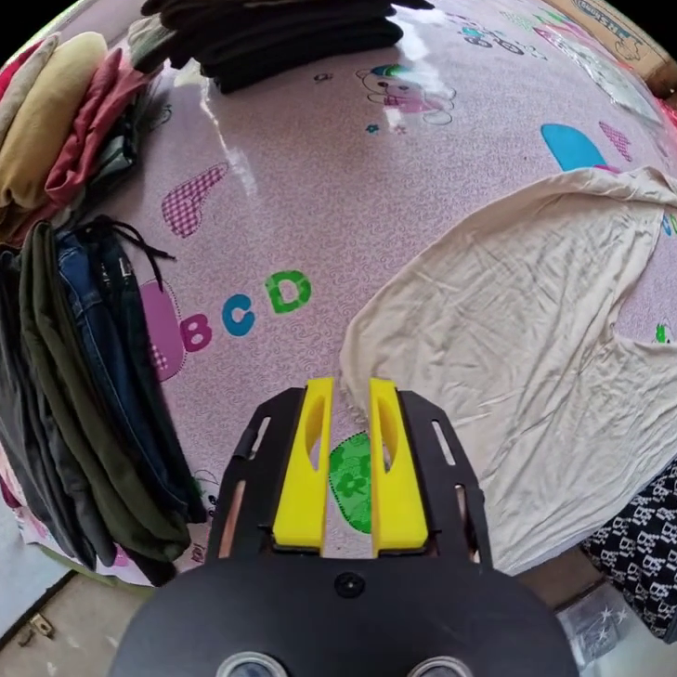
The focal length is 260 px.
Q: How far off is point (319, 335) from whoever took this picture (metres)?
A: Approximately 0.287 m.
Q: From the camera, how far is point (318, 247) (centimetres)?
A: Maybe 29.1 cm.
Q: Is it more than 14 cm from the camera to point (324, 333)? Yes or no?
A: yes
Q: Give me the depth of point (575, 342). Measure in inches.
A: Around 10.3 in.
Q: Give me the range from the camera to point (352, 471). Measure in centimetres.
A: Depth: 27.6 cm.
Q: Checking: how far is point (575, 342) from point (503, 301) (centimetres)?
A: roughly 12.4 cm
